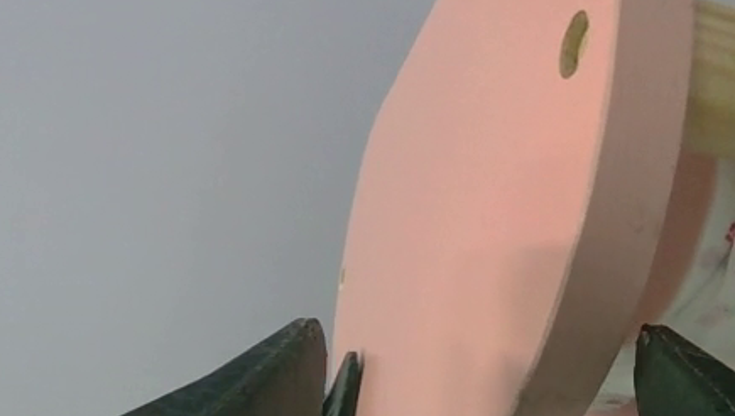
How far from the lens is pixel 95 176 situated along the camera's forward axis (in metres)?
0.633

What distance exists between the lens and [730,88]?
0.431 ft

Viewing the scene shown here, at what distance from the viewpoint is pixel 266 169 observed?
65.0 cm

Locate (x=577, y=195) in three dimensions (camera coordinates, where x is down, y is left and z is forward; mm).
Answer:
(-2, -37, 126)

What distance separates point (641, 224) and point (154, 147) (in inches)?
22.16

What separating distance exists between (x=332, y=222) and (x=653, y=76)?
53.9 cm

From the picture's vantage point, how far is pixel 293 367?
0.409 ft

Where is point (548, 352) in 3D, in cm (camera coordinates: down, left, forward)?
(2.7, -3.3, 13.1)

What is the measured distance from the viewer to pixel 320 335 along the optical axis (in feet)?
0.470

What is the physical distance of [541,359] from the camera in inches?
5.20

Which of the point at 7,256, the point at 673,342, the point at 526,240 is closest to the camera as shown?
the point at 673,342

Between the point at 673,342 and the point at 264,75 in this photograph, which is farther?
the point at 264,75

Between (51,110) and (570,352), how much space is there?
585 mm

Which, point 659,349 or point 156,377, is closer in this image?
point 659,349

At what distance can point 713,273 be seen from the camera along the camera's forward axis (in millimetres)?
167

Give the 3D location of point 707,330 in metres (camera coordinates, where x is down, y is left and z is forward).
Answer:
(0.032, -0.088, 0.178)

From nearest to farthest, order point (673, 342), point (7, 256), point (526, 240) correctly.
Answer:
point (673, 342) → point (526, 240) → point (7, 256)

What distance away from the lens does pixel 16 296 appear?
620 millimetres

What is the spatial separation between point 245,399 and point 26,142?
58.6 centimetres

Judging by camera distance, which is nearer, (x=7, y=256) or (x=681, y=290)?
(x=681, y=290)

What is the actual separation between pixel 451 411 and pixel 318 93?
0.506 m

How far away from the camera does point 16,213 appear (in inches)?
24.56

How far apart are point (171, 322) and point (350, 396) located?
0.336m
